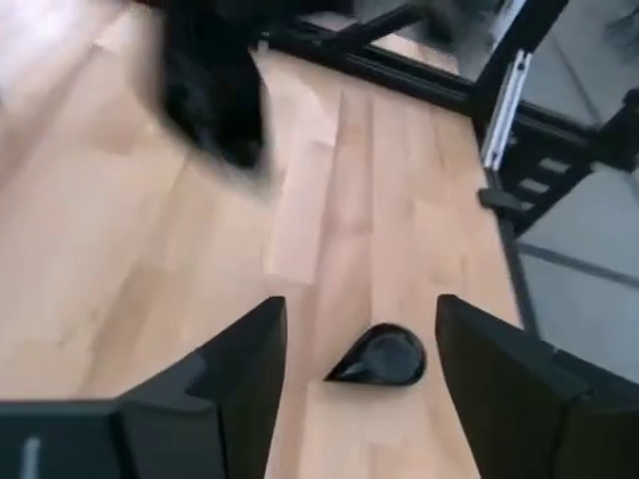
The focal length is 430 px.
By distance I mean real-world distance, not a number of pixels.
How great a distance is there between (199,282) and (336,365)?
121 millimetres

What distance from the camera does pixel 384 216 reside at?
0.440m

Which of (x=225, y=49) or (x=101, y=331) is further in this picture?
(x=101, y=331)

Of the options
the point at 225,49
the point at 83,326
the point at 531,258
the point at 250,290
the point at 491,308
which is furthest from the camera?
the point at 531,258

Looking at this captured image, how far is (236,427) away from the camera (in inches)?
2.59

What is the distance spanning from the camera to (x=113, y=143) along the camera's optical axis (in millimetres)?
396

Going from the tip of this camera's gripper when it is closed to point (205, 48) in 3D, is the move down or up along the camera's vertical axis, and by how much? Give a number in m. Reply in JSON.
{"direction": "up", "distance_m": 0.108}

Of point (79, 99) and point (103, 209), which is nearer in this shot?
point (103, 209)

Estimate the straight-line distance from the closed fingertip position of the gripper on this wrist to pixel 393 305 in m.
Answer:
0.267

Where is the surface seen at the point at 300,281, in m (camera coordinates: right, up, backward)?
(-0.016, -0.035, -0.357)

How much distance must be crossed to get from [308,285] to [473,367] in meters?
0.276

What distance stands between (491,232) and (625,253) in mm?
2151

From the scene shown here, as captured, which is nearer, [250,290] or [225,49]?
[225,49]

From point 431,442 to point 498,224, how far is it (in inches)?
10.95

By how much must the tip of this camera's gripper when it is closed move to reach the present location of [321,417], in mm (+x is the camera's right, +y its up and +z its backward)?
(-10, -100, -181)

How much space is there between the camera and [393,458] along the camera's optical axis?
0.940 ft

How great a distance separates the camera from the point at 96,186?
358mm

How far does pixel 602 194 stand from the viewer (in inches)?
96.87

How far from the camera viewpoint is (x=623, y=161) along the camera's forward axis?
0.670m

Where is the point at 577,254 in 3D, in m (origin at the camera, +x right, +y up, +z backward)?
(1.221, -0.073, -2.012)

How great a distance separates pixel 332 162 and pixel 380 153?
0.072m

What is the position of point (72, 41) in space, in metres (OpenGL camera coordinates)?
(-0.271, 0.217, -0.475)

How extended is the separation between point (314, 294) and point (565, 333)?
165.3 cm

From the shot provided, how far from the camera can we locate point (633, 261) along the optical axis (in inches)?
83.45

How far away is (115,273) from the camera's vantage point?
0.314 metres

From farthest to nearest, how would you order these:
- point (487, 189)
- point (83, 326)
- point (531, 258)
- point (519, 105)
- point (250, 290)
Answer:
point (531, 258) > point (519, 105) > point (487, 189) > point (250, 290) > point (83, 326)

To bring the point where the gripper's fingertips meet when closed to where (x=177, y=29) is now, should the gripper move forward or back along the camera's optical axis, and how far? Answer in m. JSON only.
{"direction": "forward", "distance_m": 0.083}
